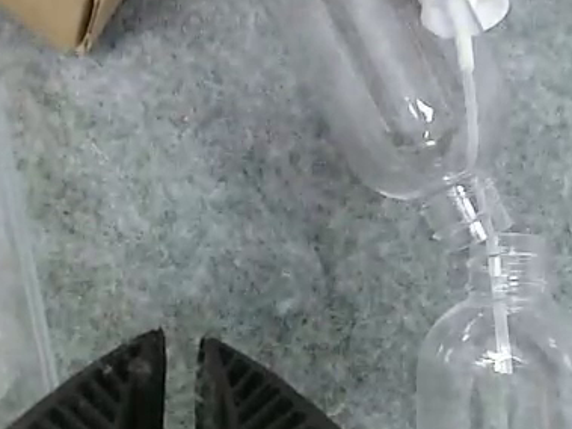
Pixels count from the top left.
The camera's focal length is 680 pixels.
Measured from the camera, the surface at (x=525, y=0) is 22.7 cm away.
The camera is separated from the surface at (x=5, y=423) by 13.7 cm.
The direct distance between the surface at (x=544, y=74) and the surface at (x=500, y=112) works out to 2.3 cm.
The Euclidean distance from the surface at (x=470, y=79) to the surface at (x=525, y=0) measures 4.0 cm.
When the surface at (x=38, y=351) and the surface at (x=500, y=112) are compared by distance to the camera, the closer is the surface at (x=38, y=351).
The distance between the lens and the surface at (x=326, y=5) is 19.7 cm.
